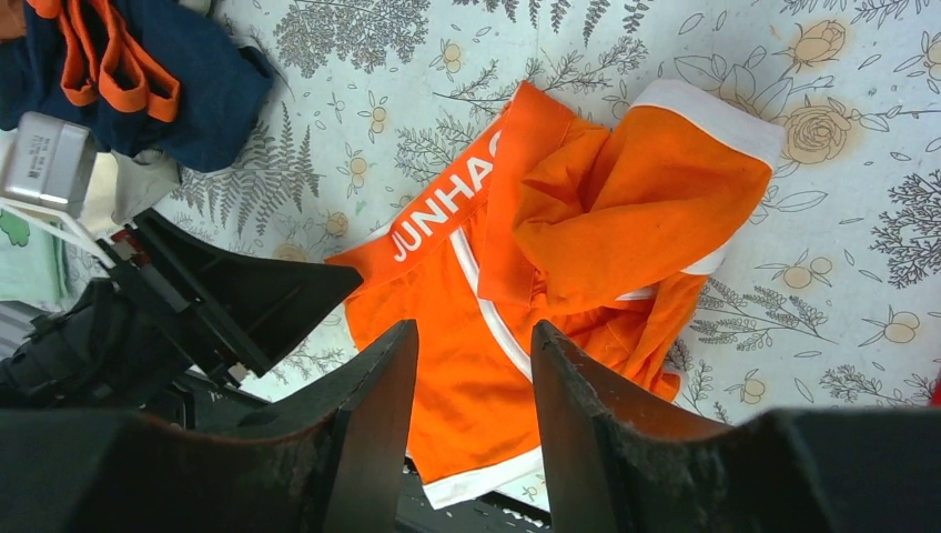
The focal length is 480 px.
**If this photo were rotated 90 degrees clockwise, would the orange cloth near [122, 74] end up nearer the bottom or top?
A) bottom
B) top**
B

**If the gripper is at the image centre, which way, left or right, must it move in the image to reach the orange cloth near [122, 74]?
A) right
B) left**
B

